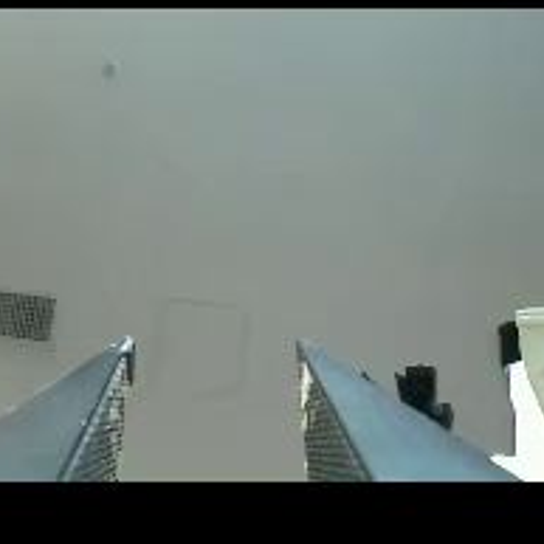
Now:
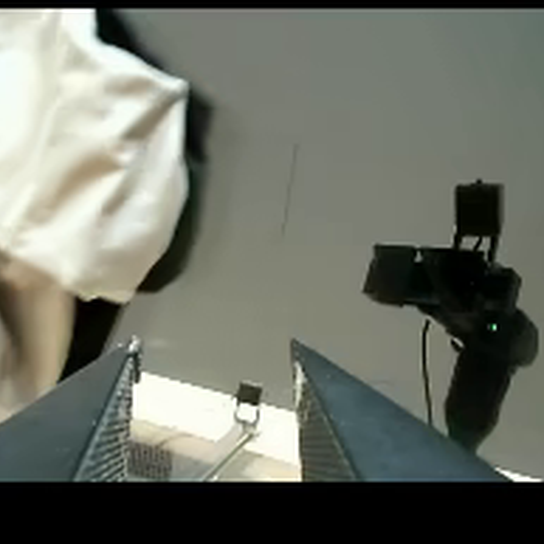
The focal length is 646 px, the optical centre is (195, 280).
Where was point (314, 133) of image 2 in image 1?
[270, 260]
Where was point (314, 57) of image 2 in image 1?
[268, 213]
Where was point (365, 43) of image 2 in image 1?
[299, 205]
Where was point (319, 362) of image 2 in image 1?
on the gripper
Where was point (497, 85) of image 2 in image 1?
[380, 230]
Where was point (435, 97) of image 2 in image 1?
[344, 236]
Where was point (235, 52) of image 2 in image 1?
[216, 210]
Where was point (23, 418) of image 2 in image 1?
on the gripper
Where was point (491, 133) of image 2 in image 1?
[380, 258]
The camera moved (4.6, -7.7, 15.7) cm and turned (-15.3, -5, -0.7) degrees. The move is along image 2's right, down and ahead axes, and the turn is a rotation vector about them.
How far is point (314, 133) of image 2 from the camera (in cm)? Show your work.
In image 1: (270, 260)
Lens distortion: small
With the camera's turn undone = (270, 260) rotated by (15.3, 5, 0.7) degrees = (334, 81)
Disparity in y = 81 - 133 = -52 px
Pixels from centre = 81 - 280 = -199 px
Depth = (focal length * move down - pixels from centre * move ahead) / disparity = (646 * (-7.7) - (-199) * 15.7) / (-52) = (-4974.2 - (-3124.3)) / (-52) = -1849.9 / (-52) = 35.6 cm
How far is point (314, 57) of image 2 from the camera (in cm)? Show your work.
In image 1: (268, 213)
Lens distortion: small
With the camera's turn undone = (268, 213) rotated by (15.3, 5, 0.7) degrees = (335, 28)
Disparity in y = 28 - 57 = -29 px
Pixels from centre = 28 - 280 = -252 px
Depth = (focal length * move down - pixels from centre * move ahead) / disparity = (646 * (-7.7) - (-252) * 15.7) / (-29) = (-4974.2 - (-3956.4)) / (-29) = -1017.8 / (-29) = 35.1 cm
